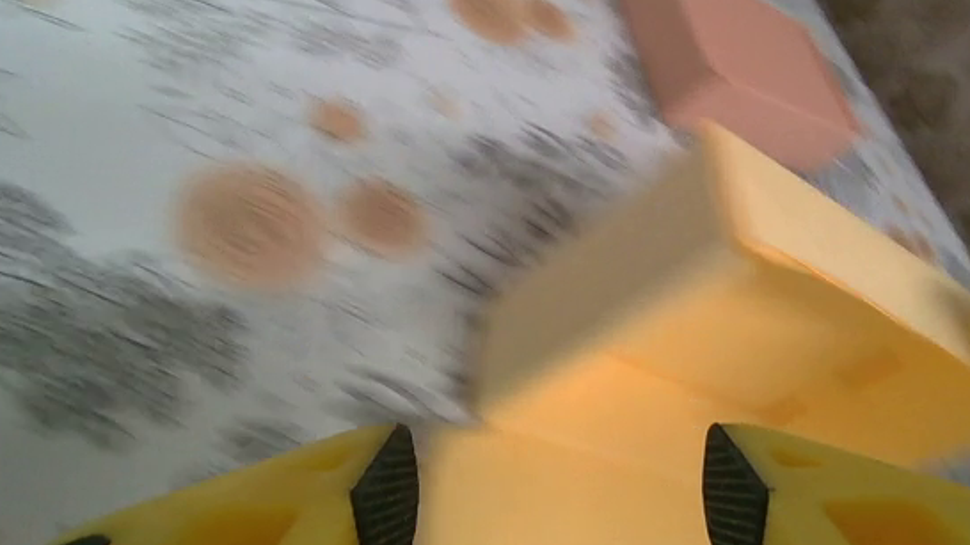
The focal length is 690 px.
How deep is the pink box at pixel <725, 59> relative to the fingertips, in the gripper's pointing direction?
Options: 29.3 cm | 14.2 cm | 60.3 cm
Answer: 29.3 cm
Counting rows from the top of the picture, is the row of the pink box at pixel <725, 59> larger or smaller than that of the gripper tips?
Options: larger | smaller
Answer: smaller
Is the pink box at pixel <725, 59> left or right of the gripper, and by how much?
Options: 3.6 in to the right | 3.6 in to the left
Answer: 3.6 in to the right
